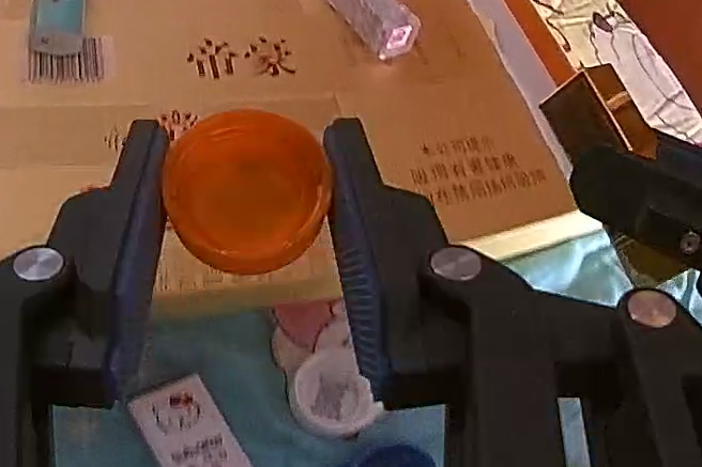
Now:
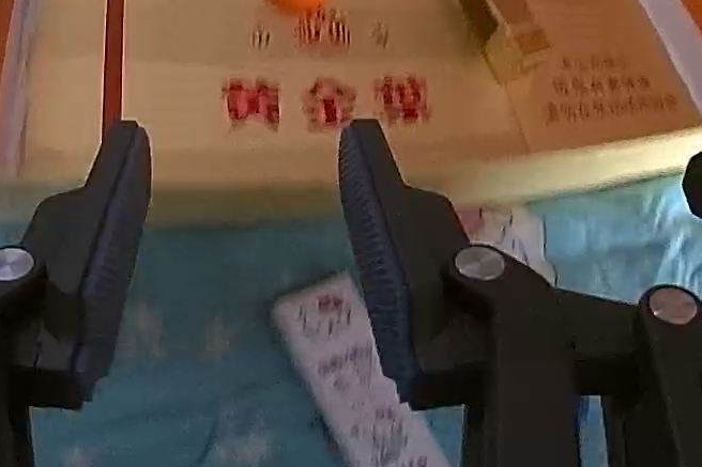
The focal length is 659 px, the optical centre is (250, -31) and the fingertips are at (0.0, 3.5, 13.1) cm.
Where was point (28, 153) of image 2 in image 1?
out of view
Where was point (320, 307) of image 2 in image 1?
[171, 404]
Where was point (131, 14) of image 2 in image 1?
out of view
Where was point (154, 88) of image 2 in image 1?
[16, 195]
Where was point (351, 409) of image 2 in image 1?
out of view
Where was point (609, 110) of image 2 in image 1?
[471, 193]
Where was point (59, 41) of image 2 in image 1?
out of view
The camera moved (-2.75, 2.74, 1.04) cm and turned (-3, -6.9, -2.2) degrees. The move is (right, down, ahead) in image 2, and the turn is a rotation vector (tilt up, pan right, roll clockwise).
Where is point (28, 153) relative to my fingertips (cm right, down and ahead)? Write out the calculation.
Match in image 1: out of view, so can't triangulate
Depth by eye: about 19.6 cm
Right of the camera: about -7.1 cm
Down from the camera: about 5.9 cm
Offset = (right, down, depth) - fingertips = (-7.1, 5.9, 19.6) - (0.0, 3.5, 13.1) = (-7.1, 2.4, 6.5) cm
Would closing now pinch that exact spot? no
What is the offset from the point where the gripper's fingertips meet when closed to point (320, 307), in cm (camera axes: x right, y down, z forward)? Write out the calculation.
Match in image 1: (171, 404)
Lens distortion: too large to triangulate
Depth by eye: about 16.7 cm
Right of the camera: about 2.0 cm
Down from the camera: about 9.5 cm
Offset = (right, down, depth) - fingertips = (2.0, 9.5, 16.7) - (0.0, 3.5, 13.1) = (2.0, 6.0, 3.6) cm
Would closing now pinch that exact spot? no
